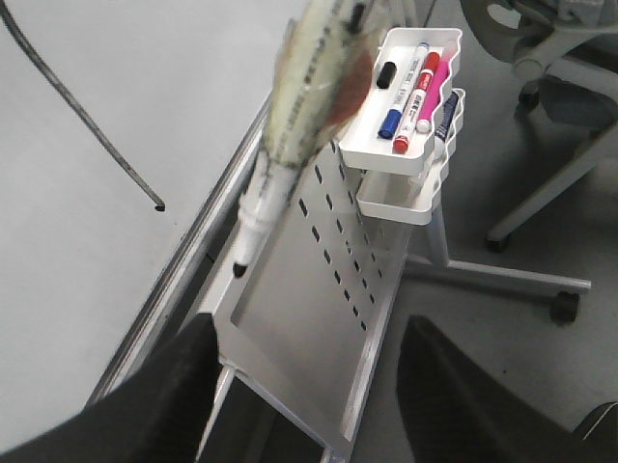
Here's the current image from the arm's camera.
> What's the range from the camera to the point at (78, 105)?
Around 0.205m.
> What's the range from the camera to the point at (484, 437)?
Around 0.068m.
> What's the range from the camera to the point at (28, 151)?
Around 0.187m.
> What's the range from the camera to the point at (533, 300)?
Around 1.048m.
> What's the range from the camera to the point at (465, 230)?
Around 1.208m.
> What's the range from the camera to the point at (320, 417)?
Around 0.485m.
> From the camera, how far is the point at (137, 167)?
Around 0.237m.
